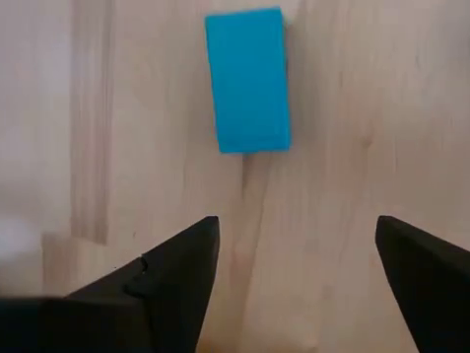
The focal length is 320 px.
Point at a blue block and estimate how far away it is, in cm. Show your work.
Location: (244, 34)
Endpoints: (212, 83), (285, 78)
Size in the image = √((285 − 212)² + (83 − 78)²) = 73 px
Real size ≈ 3.2 cm
Depth = focal length × real size ÷ size in the image = 320 × 3.2 ÷ 73 = 14.0 cm
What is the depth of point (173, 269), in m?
0.07
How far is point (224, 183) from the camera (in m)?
0.17
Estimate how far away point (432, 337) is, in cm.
7.7
